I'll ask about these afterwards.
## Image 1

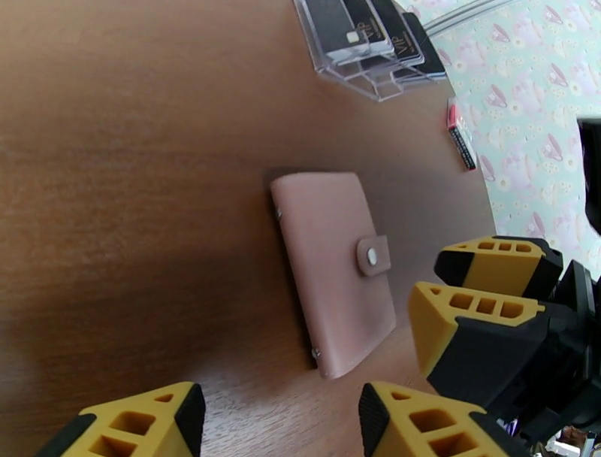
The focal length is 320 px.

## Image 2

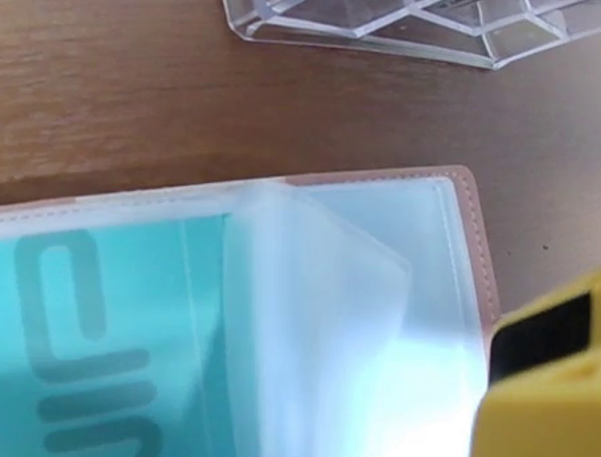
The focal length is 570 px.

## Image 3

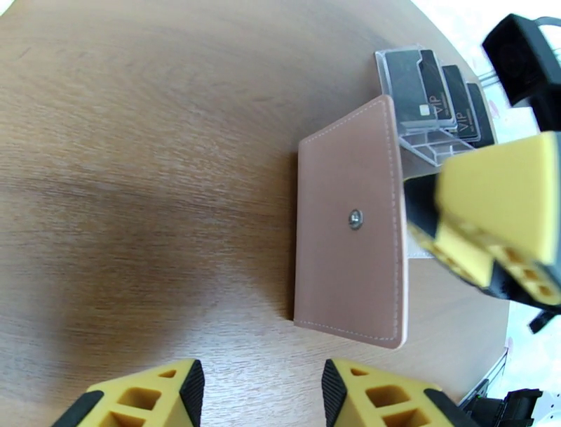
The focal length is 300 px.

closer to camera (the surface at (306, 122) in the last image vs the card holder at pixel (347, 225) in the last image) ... the card holder at pixel (347, 225) in the last image
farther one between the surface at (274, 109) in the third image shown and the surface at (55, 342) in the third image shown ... the surface at (274, 109) in the third image shown
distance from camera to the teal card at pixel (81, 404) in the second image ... 9 centimeters
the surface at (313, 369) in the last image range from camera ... 17 centimeters
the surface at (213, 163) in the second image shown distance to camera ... 11 centimeters
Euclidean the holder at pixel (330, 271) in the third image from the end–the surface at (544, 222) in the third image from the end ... 68 centimeters
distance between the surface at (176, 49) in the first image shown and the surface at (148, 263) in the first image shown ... 12 centimeters
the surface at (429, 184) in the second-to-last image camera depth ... 14 centimeters
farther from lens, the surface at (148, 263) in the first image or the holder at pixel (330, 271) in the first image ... the holder at pixel (330, 271) in the first image
